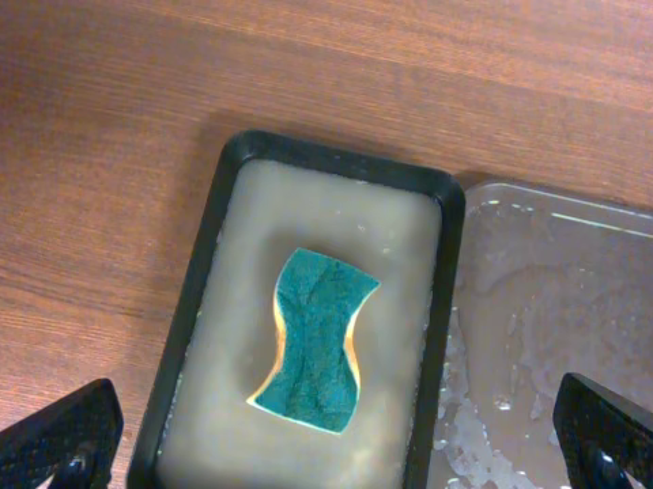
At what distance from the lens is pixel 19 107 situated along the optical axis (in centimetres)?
37.9

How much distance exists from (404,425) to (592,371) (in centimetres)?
15.9

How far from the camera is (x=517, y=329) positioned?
0.35 metres

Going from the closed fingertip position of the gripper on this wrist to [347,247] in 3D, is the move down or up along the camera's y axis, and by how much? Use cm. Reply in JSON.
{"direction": "up", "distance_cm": 3.1}

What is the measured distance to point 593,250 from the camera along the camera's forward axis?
0.37 meters

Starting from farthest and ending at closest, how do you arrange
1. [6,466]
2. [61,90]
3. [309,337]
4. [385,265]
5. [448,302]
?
[61,90], [385,265], [448,302], [309,337], [6,466]

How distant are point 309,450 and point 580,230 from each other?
0.29 metres

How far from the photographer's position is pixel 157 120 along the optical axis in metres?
0.38

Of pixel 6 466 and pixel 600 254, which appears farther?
pixel 600 254

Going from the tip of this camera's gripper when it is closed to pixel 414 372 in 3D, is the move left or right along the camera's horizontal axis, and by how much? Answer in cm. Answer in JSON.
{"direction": "right", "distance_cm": 6.4}

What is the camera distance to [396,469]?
0.32 metres

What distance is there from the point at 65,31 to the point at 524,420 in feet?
1.67

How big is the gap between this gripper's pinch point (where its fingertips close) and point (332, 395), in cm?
21.1

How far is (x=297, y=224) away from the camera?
0.36m

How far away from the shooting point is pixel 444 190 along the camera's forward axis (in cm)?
35.3

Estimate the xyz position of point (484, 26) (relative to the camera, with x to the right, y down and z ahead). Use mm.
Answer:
(157, -216, 430)

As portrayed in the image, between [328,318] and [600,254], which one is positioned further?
[600,254]

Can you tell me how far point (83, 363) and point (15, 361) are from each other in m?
0.05

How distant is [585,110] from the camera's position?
1.348ft

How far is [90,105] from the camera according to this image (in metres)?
0.38

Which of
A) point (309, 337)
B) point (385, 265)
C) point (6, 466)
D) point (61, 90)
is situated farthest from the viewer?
point (61, 90)

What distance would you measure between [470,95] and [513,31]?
9.2 centimetres

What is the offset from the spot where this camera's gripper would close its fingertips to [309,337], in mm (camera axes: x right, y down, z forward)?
(-14, 30, 210)

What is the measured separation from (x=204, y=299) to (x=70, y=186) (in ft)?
0.48

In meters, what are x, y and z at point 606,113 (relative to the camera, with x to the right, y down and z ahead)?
(0.268, -0.126, 0.411)

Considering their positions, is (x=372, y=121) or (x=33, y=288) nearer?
(x=33, y=288)

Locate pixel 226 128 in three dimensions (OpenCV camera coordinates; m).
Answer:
(-0.086, -0.100, 0.384)
